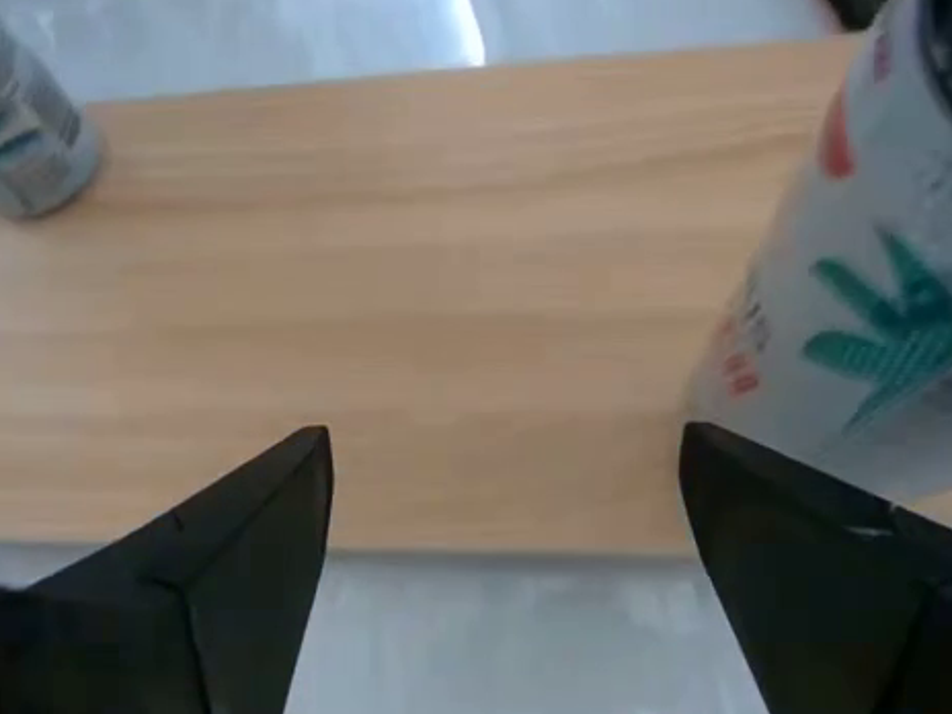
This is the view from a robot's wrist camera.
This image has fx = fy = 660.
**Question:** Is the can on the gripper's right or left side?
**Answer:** right

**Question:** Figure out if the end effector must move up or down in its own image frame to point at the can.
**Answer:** up

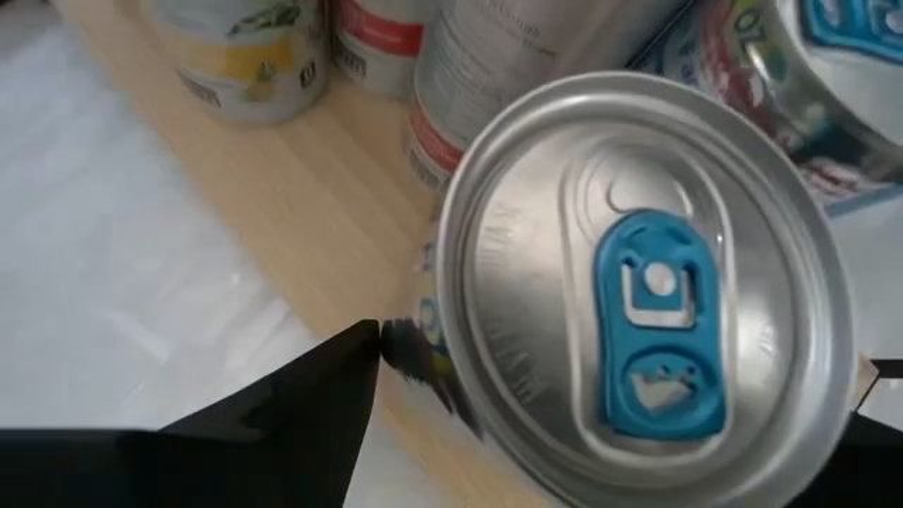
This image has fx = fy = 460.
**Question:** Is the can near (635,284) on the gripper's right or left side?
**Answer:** right

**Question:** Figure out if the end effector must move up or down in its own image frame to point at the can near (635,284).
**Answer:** up

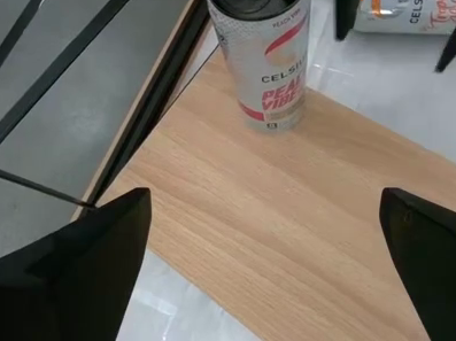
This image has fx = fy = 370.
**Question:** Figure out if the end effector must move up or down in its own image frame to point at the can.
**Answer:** up

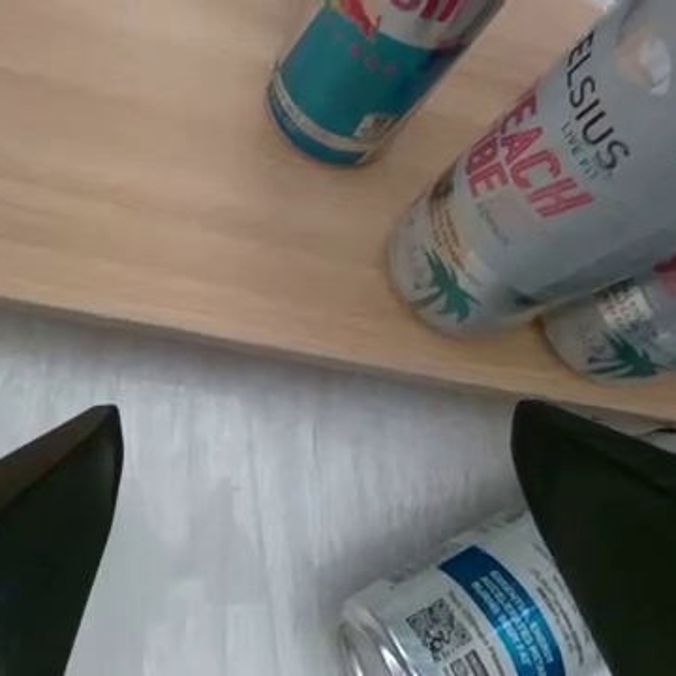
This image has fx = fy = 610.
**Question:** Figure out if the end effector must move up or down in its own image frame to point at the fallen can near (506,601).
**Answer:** down

